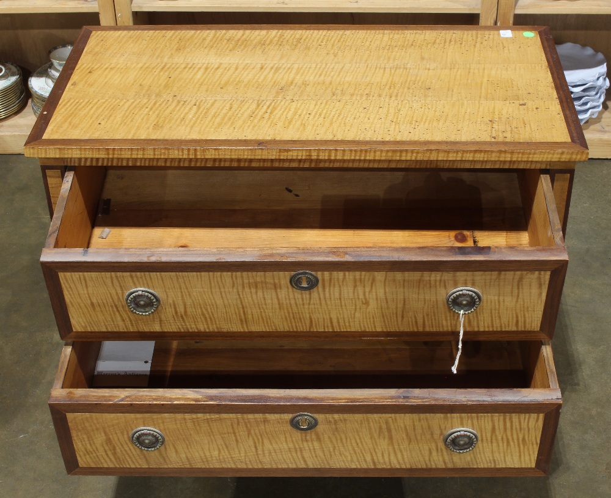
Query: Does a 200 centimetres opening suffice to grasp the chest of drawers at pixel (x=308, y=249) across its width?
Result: Yes.
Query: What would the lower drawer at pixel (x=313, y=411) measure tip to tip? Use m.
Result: ~0.903 metres.
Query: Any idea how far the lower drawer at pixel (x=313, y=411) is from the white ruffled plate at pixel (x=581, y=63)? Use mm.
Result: ~1603 millimetres.
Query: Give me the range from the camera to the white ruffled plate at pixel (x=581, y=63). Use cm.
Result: ~334.1 centimetres.
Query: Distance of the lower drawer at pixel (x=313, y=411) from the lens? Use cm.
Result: ~214.6 centimetres.
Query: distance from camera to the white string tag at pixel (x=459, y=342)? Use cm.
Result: ~219.9 centimetres.
